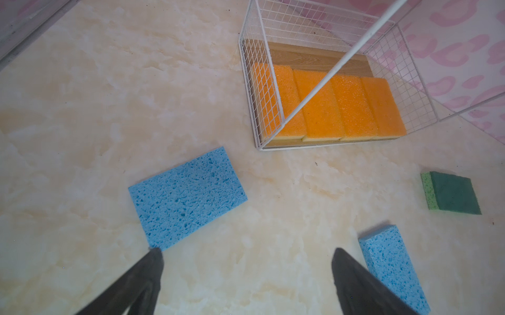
- After rotating the image a quarter turn to the left, would the blue sponge @ 192,194 sit below or above the orange sponge @ 360,125?
- Below
- If you cut the photo vertically between the orange sponge @ 360,125 and the blue sponge @ 192,194, would the blue sponge @ 192,194 be on the right-hand piece?
- No
- Zoomed in at the bottom of this image and scrolling up, which of the blue sponge @ 192,194 or the orange sponge @ 360,125 comes into view first?
- The blue sponge
